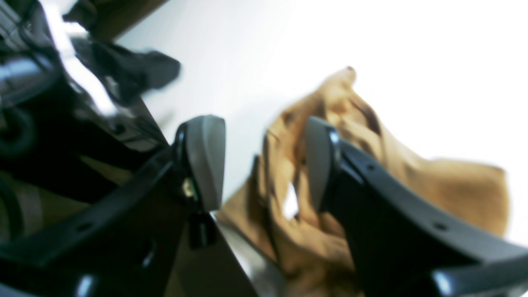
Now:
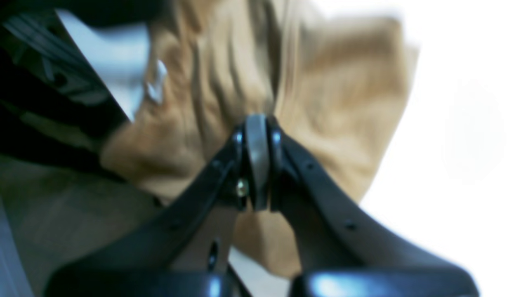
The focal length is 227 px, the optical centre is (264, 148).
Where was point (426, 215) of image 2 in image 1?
out of view
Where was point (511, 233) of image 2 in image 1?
out of view
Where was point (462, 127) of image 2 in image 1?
out of view
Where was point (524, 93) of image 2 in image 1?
out of view
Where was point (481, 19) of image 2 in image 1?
out of view
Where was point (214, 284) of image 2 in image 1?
on the gripper
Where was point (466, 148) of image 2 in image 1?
out of view
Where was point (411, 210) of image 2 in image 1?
out of view
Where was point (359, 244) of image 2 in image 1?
on the gripper
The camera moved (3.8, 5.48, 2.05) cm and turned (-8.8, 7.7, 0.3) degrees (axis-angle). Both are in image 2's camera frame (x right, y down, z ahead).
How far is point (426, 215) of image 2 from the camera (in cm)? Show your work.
Same point in image 1: out of view, so can't triangulate
Depth ~ 15.6 cm
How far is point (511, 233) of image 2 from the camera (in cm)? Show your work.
Same point in image 1: out of view, so can't triangulate
Depth ~ 14.7 cm
